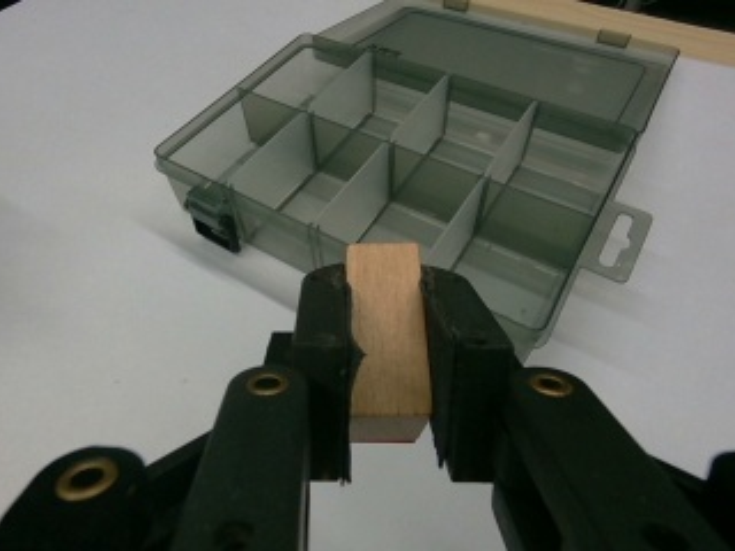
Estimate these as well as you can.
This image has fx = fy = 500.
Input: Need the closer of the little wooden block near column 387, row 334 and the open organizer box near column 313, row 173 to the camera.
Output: The little wooden block.
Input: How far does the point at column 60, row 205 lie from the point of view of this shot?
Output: Around 27.4 centimetres.
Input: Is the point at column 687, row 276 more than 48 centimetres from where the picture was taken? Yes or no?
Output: No.
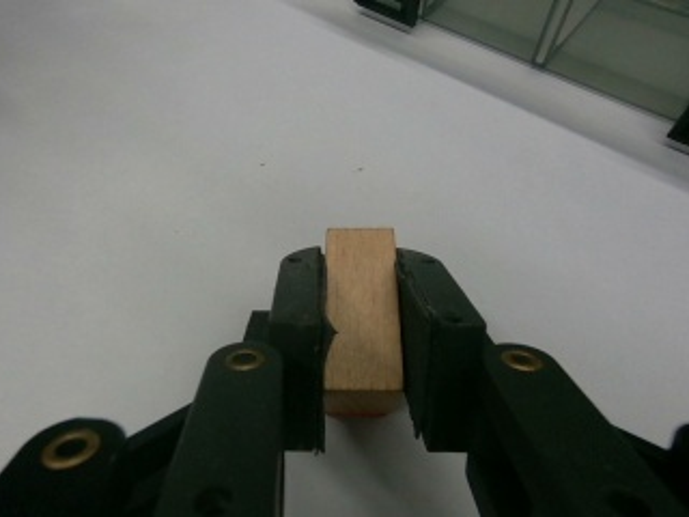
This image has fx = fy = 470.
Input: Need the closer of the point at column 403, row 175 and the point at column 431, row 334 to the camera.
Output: The point at column 431, row 334.
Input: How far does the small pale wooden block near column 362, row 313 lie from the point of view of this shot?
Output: Around 8.2 centimetres.
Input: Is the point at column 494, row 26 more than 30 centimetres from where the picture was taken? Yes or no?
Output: No.
